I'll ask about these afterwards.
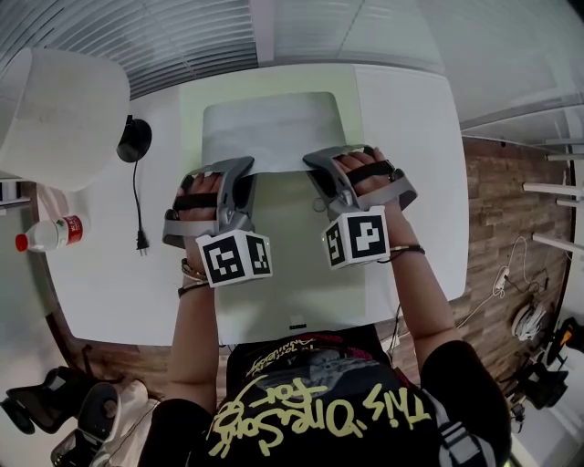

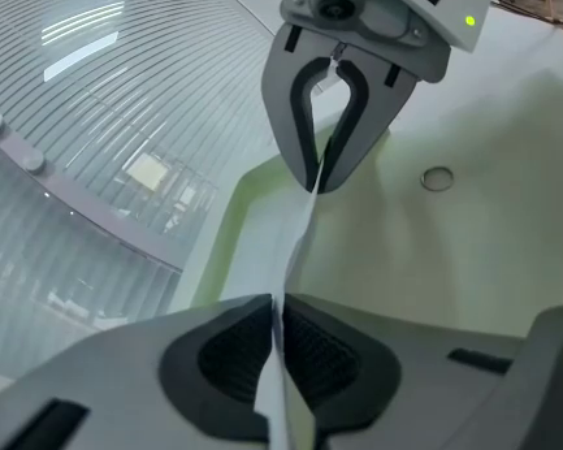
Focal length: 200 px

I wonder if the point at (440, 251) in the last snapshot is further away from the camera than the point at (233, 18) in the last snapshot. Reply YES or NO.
NO

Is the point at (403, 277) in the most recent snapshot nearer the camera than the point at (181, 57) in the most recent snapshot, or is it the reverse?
the point at (403, 277) in the most recent snapshot

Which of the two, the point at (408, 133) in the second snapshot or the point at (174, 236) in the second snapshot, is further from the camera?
the point at (174, 236) in the second snapshot

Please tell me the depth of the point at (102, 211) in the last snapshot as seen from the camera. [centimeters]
approx. 19.0 centimetres

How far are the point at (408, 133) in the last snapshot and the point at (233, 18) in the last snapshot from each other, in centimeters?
approx. 79.2 centimetres

